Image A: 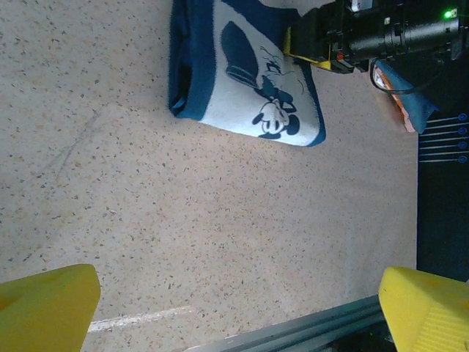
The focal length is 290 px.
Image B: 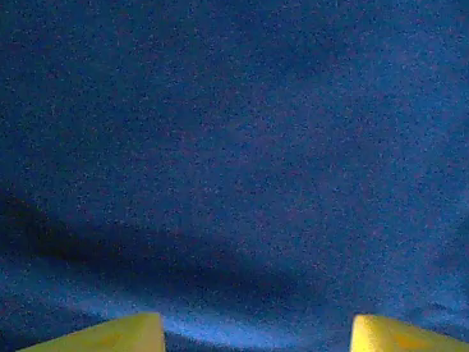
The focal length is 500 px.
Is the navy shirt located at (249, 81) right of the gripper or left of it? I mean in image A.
right
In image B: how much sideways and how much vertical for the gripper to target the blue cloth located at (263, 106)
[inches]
right: 0.1, up: 0.7
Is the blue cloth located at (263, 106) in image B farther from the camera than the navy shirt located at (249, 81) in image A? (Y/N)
N
